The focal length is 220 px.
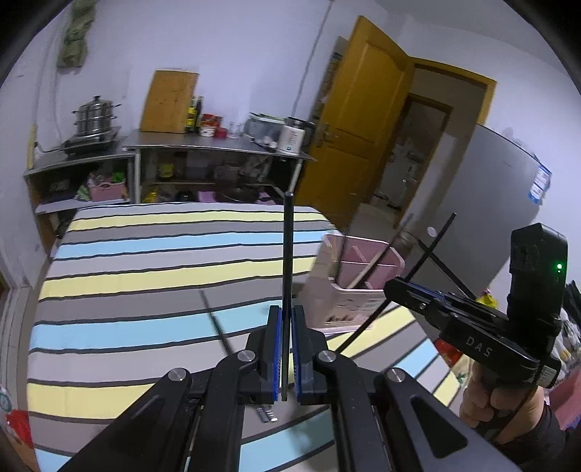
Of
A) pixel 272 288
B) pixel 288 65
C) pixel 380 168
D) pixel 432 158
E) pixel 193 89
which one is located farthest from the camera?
pixel 380 168

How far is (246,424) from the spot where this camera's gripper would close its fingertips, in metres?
0.201

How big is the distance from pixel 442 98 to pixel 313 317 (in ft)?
10.997

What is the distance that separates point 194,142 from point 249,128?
1.719ft

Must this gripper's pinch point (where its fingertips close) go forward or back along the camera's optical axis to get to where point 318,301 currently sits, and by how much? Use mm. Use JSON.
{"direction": "forward", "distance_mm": 214}

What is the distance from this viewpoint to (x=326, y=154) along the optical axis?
154.2 centimetres

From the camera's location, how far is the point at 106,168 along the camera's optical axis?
32.85 inches

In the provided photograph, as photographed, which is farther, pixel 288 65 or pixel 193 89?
pixel 288 65

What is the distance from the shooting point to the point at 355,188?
1966mm

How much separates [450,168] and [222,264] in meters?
2.979

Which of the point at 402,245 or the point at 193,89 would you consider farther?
the point at 402,245

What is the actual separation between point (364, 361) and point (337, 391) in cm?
32.6

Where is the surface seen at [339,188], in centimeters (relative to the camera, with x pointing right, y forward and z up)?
(45.6, 185.7, 57.3)

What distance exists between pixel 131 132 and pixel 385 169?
3548 mm

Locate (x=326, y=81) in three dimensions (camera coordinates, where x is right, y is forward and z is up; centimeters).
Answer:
(32.5, 143.8, 144.8)

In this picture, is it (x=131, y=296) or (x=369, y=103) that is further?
(x=369, y=103)

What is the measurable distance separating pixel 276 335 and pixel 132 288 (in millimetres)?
336

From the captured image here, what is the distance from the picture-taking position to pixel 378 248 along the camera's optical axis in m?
0.398

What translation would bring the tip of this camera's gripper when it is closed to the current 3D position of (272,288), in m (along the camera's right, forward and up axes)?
(-0.028, 0.282, -0.030)

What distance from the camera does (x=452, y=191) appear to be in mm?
885

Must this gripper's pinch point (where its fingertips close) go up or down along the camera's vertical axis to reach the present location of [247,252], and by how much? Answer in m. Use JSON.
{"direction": "up", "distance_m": 0.038}

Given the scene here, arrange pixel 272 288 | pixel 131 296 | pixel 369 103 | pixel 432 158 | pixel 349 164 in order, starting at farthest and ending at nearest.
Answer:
pixel 432 158 > pixel 349 164 > pixel 369 103 > pixel 272 288 > pixel 131 296

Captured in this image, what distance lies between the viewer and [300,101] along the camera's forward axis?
4.929 ft

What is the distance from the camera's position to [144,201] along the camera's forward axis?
3.978 feet

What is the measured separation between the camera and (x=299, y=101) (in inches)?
59.04

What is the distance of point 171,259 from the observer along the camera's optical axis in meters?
0.391

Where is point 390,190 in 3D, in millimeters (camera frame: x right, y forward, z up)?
(1878, 3645, 1162)
